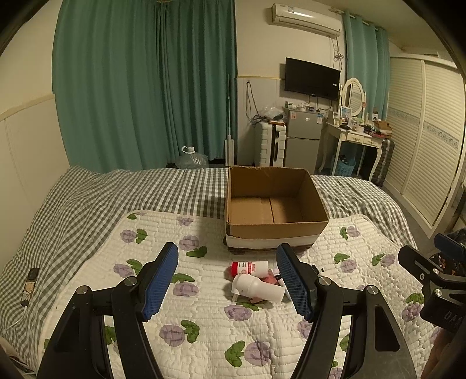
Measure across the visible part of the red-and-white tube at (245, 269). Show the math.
True size ~ 7.7 cm
Edge pixels: (230, 269), (269, 269)
Apparent size = 269 - 230 = 39 px
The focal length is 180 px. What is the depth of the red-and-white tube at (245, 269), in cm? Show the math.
Depth = focal length * true size / apparent size = 180 * 7.7 / 39 = 35.5 cm
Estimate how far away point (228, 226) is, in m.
0.33
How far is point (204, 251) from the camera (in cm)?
39.5
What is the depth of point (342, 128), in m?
1.55
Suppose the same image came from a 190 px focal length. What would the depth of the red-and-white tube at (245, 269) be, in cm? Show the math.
Depth = focal length * true size / apparent size = 190 * 7.7 / 39 = 37.5 cm
